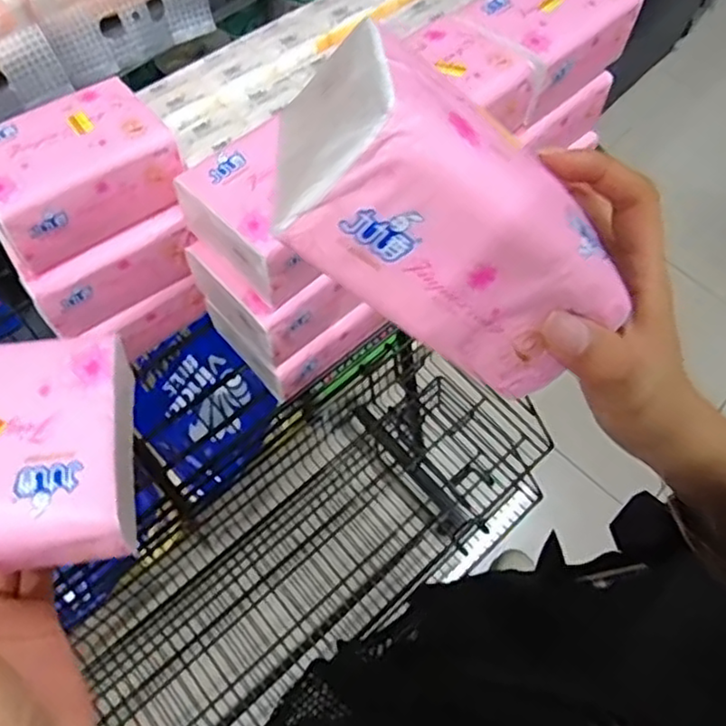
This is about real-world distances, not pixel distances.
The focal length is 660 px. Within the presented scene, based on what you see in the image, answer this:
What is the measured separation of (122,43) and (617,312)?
500 mm

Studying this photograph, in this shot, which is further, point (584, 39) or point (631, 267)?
point (584, 39)

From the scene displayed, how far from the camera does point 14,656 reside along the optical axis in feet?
0.995

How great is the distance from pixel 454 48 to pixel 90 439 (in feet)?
1.119

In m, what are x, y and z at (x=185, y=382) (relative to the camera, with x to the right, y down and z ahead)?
(-0.281, 0.028, 1.045)

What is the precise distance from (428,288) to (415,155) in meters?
0.047

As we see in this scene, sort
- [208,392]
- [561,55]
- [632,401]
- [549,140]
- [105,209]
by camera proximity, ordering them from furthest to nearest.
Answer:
[208,392]
[549,140]
[561,55]
[105,209]
[632,401]

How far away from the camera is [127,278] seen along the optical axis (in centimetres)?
45.1

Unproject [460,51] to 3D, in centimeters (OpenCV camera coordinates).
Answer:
(6.6, -21.1, 43.5)

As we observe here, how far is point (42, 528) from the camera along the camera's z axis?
26.8 cm

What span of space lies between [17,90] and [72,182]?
19.9 cm

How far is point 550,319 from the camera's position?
22.9 cm

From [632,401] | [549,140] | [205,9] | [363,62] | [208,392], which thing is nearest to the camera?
[363,62]

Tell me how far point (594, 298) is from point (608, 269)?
0.043ft

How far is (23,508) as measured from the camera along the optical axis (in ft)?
0.873

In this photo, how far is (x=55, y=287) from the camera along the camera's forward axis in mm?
423

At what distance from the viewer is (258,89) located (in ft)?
1.540

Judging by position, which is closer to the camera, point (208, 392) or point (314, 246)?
point (314, 246)

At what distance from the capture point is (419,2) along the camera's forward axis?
51.8 centimetres

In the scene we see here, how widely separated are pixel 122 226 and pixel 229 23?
2.091 ft

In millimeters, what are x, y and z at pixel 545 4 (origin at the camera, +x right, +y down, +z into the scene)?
(130, -256, 459)

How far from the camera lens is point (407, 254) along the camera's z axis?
0.673ft

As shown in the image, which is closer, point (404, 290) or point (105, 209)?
point (404, 290)
